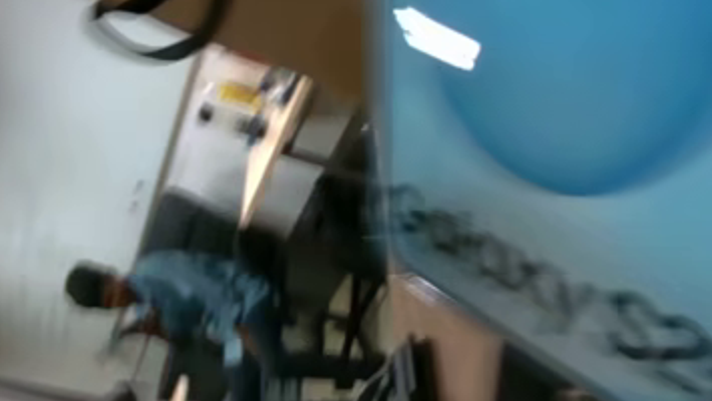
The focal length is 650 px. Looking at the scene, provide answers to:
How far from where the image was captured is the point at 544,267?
85 mm

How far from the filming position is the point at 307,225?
238.2 cm

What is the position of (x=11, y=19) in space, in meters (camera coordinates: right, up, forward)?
(-1.237, 0.651, 2.301)

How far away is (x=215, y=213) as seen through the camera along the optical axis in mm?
2401

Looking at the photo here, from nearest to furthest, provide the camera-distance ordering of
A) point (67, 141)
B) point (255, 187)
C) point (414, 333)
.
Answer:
point (414, 333), point (255, 187), point (67, 141)

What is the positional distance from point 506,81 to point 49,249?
3.04 metres

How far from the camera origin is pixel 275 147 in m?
2.11

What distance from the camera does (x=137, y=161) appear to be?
260.0cm

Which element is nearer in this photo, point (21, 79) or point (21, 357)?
point (21, 79)

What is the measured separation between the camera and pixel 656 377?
7.5 centimetres

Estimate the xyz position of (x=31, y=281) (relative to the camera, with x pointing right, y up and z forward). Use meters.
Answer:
(-1.445, -0.361, 2.888)

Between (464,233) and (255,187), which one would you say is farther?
(255,187)

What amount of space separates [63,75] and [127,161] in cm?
40.6

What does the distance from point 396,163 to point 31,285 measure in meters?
3.17

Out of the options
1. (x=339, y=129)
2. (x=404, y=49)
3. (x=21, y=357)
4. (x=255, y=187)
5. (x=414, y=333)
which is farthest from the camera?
(x=21, y=357)

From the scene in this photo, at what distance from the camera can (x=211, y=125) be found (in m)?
2.43

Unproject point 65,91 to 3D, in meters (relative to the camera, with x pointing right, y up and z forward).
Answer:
(-1.099, 0.414, 2.440)

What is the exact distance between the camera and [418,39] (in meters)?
0.09

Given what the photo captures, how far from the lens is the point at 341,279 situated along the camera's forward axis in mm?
2463

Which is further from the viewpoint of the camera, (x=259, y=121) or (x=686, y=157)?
(x=259, y=121)

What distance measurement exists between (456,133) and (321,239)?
2.24 meters

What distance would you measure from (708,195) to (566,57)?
2.2 cm
